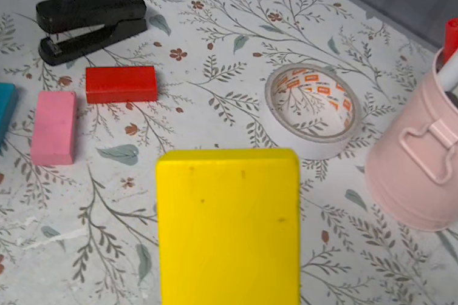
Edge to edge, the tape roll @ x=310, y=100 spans 0.092m.
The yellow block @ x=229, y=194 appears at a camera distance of 0.084m.
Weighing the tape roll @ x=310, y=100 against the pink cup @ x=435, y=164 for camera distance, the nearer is the pink cup.
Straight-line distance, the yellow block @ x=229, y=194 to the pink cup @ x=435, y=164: 0.252m.
